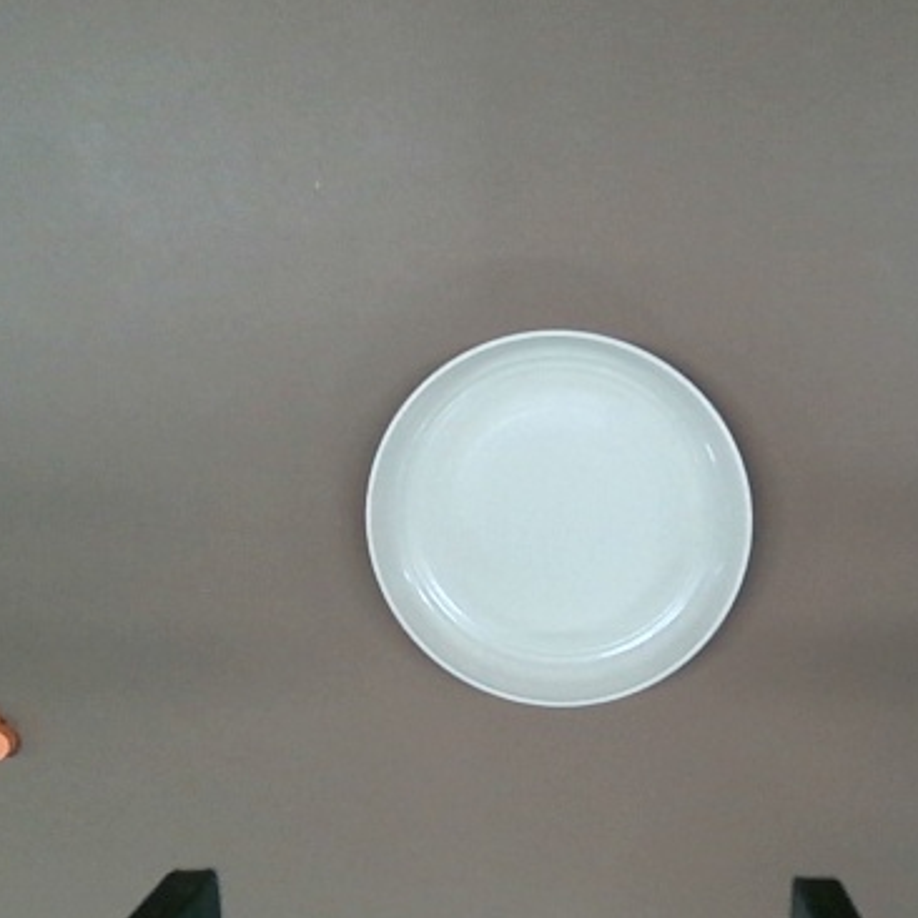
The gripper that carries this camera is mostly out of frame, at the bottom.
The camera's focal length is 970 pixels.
| fingertips to the beige plate at (555, 517) along approach axis (centimetres) | 36.1 |
| TCP lateral offset to the beige plate at (555, 517) (centimetres; use signs: + is right) | +0.2 |
